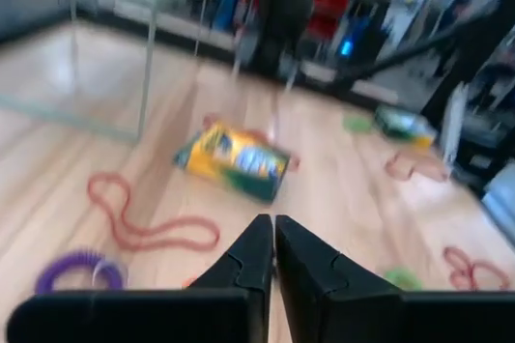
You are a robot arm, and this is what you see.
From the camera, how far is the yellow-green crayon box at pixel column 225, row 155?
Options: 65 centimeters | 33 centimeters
33 centimeters
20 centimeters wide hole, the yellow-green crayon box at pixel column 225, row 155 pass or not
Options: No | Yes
Yes
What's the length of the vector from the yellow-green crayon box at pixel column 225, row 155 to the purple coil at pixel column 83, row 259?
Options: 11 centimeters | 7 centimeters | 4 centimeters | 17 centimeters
17 centimeters
